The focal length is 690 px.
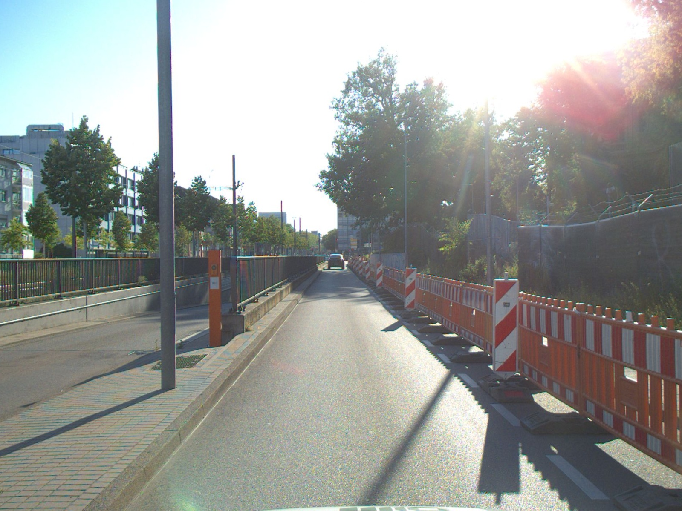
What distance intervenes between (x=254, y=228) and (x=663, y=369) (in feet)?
199

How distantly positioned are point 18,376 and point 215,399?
4.08 metres

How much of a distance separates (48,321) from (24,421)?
11.4m

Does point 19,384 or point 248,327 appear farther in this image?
point 248,327

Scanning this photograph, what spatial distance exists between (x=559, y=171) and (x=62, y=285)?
44395 mm

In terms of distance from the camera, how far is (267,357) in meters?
10.5

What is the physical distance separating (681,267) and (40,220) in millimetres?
50458

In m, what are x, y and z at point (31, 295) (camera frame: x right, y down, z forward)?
(-7.35, 0.90, 16.55)

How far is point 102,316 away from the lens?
68.1 feet

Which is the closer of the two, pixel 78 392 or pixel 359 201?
pixel 78 392

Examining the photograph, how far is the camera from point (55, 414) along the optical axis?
6397mm

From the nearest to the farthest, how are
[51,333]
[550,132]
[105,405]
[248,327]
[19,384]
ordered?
[105,405] < [19,384] < [248,327] < [51,333] < [550,132]

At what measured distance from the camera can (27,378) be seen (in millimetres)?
9417

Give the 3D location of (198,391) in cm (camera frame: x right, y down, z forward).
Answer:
(-148, 135, 720)

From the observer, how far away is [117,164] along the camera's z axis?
2437 centimetres

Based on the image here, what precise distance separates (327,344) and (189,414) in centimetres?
614

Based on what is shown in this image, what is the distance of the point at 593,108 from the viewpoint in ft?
167

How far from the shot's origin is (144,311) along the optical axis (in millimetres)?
25343

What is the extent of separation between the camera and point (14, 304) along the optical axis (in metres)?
15.4

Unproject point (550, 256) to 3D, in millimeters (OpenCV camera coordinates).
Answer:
(6468, 33, 21116)

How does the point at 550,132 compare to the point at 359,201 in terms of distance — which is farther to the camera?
the point at 359,201

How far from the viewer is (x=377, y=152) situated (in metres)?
66.0

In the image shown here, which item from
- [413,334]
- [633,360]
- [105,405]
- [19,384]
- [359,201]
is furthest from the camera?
[359,201]
